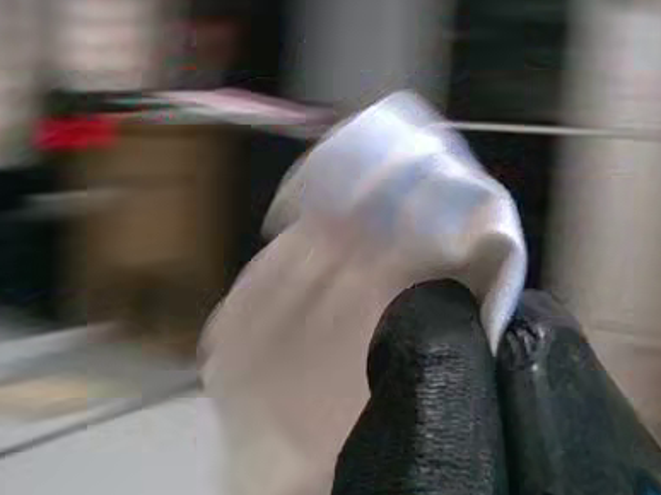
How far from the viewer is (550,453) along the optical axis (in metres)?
0.060

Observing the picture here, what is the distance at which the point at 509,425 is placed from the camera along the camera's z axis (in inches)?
2.56

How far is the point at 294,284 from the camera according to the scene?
122 millimetres

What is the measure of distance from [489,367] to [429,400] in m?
0.010

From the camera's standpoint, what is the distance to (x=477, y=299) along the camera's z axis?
0.283 ft

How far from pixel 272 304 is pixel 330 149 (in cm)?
3.4

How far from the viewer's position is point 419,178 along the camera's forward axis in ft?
0.318

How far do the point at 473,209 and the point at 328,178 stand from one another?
0.026m

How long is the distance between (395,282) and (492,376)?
1.28 inches

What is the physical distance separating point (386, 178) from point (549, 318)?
3.3 centimetres

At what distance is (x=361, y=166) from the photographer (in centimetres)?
10.3

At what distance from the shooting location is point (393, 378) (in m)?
0.067

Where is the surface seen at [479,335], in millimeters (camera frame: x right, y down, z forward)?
(16, 9, 74)

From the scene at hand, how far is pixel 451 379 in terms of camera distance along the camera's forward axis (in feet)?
0.213

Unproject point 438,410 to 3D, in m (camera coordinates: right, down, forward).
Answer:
(0.009, 0.014, 0.062)

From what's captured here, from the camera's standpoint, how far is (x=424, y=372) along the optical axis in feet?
0.214

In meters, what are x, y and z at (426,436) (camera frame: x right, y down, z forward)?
(0.008, 0.016, 0.060)
